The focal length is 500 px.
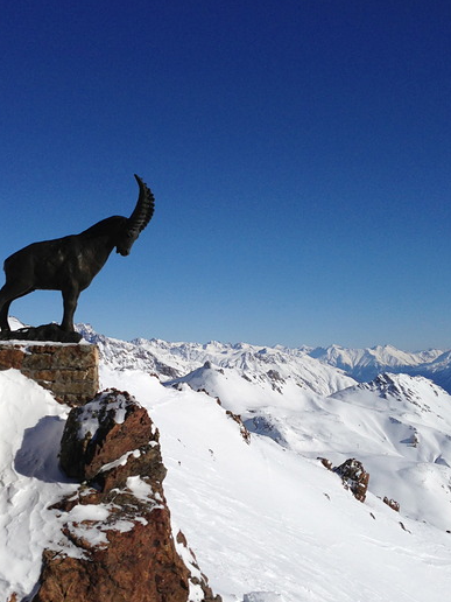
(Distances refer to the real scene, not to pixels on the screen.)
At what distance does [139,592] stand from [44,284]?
5.21 meters

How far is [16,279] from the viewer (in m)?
8.49

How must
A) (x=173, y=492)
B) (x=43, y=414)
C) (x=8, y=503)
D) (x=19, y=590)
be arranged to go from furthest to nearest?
1. (x=173, y=492)
2. (x=43, y=414)
3. (x=8, y=503)
4. (x=19, y=590)

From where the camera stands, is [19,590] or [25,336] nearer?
[19,590]

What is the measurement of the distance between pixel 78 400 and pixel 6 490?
1899mm

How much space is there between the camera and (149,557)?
20.8 feet

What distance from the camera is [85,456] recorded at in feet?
22.5

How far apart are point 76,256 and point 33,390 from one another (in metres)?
2.40

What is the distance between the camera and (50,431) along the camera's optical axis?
25.1 feet

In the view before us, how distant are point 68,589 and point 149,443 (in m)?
2.39

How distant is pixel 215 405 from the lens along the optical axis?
34.4 metres

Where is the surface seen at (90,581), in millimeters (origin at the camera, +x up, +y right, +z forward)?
(-3446, -1655, 5744)

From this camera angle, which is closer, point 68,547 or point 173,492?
point 68,547

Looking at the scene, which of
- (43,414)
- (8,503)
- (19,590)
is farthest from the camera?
(43,414)

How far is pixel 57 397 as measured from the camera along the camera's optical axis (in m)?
8.19

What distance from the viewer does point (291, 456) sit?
3229 cm

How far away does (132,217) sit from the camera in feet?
28.0

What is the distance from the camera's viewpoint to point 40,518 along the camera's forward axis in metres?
6.33

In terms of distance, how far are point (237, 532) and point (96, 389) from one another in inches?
355

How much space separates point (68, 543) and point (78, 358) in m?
3.15

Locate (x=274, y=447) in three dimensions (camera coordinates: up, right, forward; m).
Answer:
(-9.73, 3.20, 32.55)

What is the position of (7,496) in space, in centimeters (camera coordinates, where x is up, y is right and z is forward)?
(-278, -310, 669)

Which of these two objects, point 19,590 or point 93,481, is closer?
point 19,590
